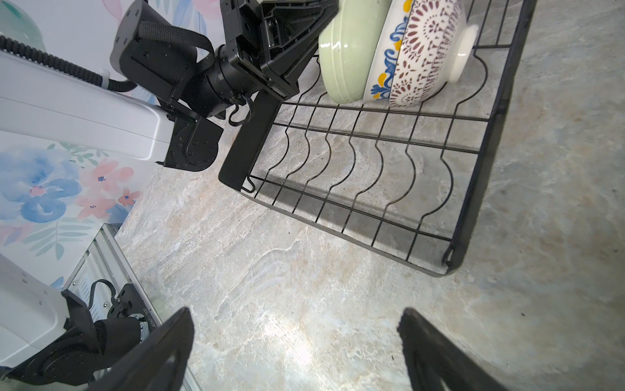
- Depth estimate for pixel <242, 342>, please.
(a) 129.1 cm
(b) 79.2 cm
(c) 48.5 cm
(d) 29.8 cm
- (d)
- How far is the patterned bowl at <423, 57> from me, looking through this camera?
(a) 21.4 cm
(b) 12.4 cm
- (a)
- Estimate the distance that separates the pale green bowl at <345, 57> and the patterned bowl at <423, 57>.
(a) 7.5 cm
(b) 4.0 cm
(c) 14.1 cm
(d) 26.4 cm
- (a)
